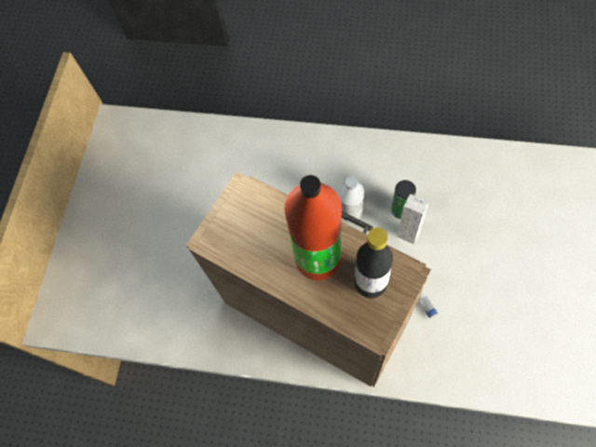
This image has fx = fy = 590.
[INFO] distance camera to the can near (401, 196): 1.46 m.
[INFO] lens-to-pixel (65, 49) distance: 2.75 m.
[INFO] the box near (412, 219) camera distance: 1.42 m.
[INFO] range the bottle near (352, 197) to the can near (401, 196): 0.12 m.
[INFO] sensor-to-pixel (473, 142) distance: 1.65 m.
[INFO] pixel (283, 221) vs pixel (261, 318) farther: Pixel (261, 318).
